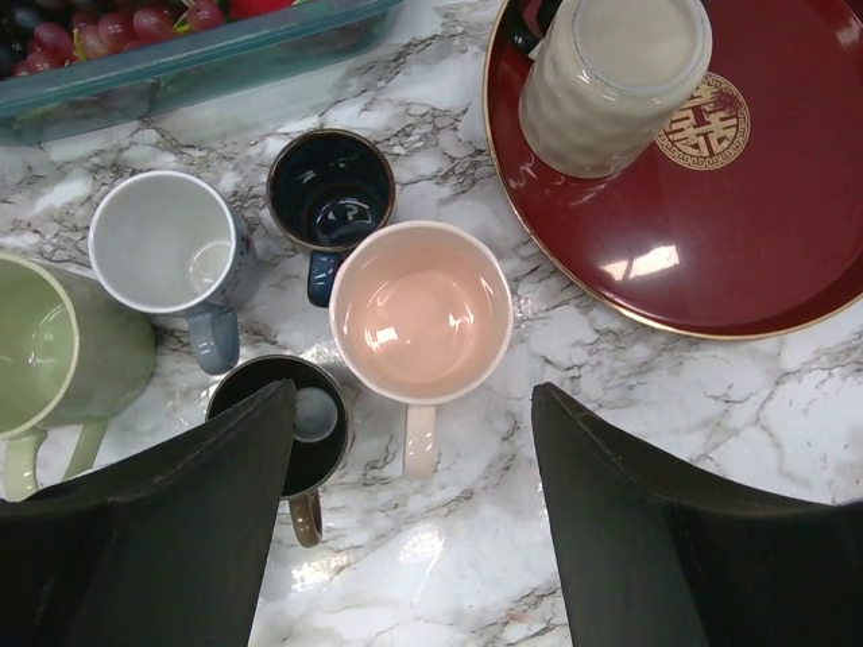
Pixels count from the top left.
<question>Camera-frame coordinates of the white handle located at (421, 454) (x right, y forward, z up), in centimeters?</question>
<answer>(-0.7, 25.5, -6.0)</answer>
